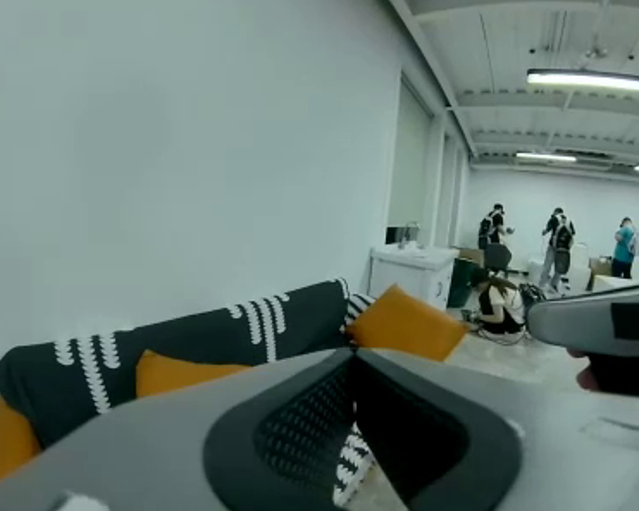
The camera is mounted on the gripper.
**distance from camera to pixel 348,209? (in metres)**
Maybe 1.61 meters.

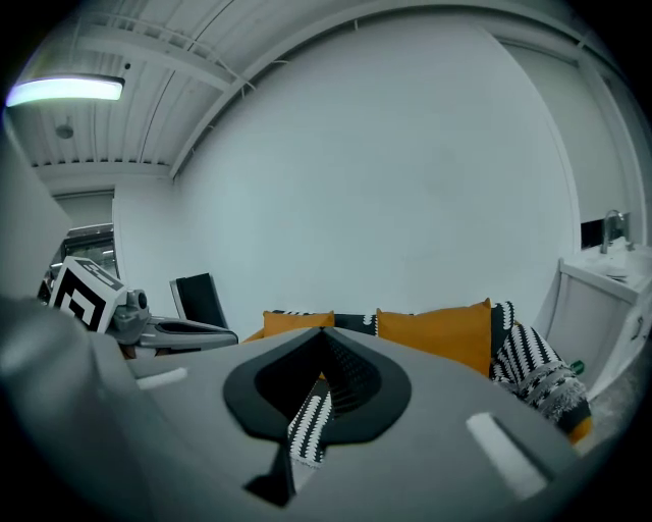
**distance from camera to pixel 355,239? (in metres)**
Maybe 0.87 meters.

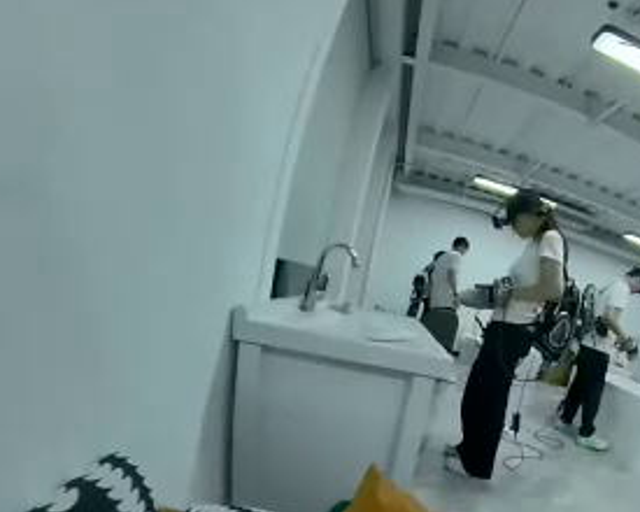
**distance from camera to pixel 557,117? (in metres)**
Maybe 2.97 meters.

